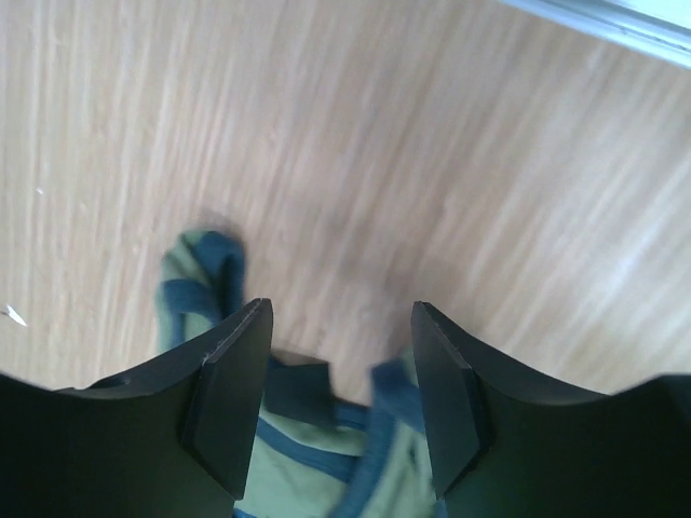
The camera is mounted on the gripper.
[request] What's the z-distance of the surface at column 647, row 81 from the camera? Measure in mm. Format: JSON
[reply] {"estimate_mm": 153}
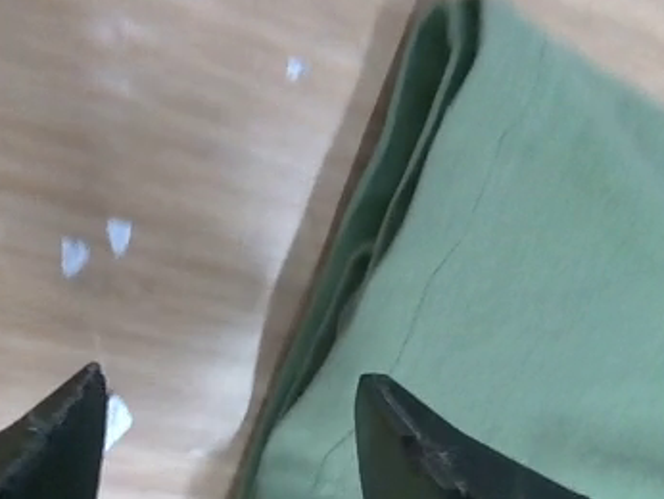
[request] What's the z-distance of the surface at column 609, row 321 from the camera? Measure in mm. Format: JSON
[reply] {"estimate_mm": 209}
